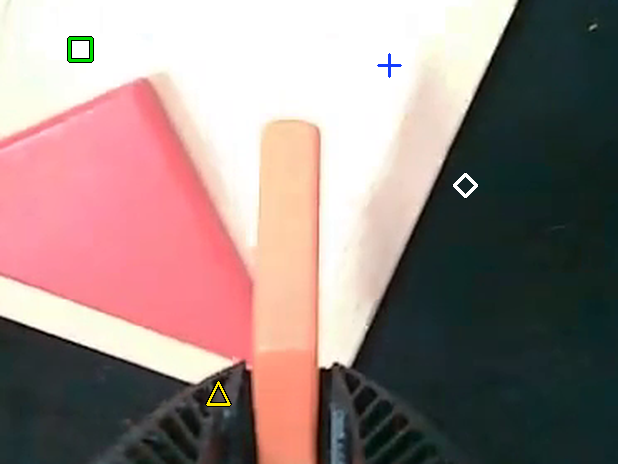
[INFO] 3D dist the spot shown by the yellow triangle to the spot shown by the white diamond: 2.7 in
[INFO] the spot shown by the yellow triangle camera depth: 4.6 in
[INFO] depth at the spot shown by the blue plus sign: 5.6 in
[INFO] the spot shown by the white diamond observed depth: 6.0 in
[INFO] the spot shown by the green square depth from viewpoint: 5.8 in
